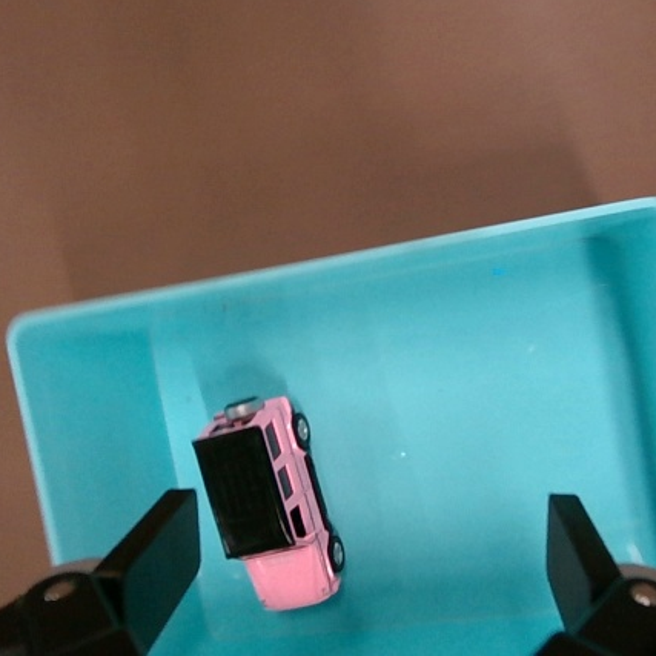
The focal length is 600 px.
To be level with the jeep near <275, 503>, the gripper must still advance 0.134 m.
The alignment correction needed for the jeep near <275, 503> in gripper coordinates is 0.060 m to the left and 0.066 m down.
